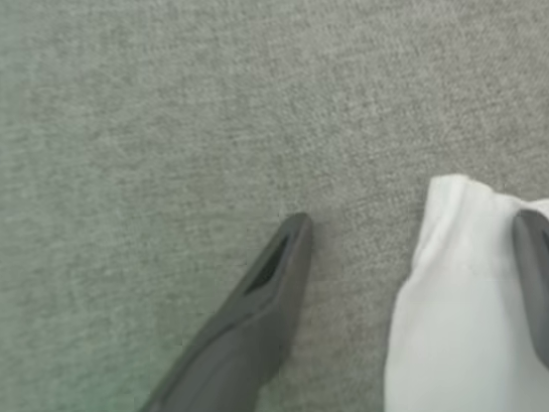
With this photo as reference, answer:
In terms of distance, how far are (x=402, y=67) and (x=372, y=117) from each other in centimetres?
1.3

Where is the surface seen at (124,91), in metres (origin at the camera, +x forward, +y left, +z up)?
(0.108, 0.029, 0.023)

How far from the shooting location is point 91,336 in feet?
0.320

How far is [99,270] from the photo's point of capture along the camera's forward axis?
100 millimetres

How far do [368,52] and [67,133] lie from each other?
6.2 centimetres

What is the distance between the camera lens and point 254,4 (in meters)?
0.110

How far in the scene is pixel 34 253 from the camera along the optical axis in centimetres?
10.3

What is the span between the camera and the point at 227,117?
104 mm

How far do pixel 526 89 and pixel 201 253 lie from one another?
0.246 ft

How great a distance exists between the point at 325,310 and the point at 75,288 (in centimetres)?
4.6

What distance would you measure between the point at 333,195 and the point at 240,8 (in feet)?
0.152

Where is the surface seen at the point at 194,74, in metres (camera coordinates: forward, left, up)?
(0.107, 0.015, 0.027)

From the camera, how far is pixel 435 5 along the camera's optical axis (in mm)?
104

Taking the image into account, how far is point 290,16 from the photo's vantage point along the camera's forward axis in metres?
0.108

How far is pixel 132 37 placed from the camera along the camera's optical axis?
0.112 meters

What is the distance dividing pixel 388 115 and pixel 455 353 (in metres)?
0.050

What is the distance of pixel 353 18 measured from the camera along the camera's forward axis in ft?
0.347

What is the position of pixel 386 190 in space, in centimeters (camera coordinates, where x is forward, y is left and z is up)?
(9.6, -2.2, 0.3)
